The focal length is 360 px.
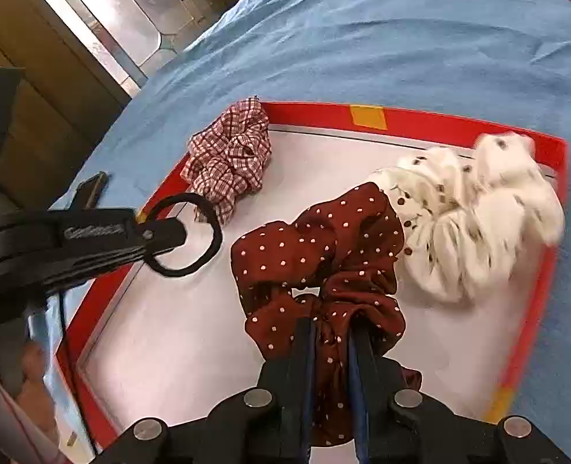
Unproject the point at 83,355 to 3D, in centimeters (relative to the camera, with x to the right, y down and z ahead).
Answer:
(-16.7, 9.8, 24.4)

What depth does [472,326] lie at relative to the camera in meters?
0.137

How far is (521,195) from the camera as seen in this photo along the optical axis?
119 mm

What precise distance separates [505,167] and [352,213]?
0.223 feet

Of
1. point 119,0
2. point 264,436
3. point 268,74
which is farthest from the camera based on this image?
point 119,0

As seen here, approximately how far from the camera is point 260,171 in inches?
9.59

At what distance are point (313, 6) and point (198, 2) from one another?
608 millimetres

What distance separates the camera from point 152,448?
6.2 cm

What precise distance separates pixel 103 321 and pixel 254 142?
0.603 ft

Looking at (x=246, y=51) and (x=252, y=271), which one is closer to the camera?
(x=252, y=271)

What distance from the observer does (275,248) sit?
0.132 m

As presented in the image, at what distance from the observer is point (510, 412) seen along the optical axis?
0.115 meters

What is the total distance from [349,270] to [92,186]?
0.387 metres

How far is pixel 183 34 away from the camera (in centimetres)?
85.9

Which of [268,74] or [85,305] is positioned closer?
[85,305]

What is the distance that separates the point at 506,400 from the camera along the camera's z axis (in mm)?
105

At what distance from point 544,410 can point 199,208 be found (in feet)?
0.764

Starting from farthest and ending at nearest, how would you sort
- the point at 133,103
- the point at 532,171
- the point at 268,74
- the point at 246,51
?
the point at 133,103, the point at 246,51, the point at 268,74, the point at 532,171

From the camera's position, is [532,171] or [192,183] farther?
[192,183]

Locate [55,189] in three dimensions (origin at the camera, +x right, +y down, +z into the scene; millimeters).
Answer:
(-594, -107, 776)

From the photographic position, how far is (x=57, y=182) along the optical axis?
30.42 inches

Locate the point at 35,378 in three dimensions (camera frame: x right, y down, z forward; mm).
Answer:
(-105, 59, 111)

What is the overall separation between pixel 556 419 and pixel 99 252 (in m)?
0.195
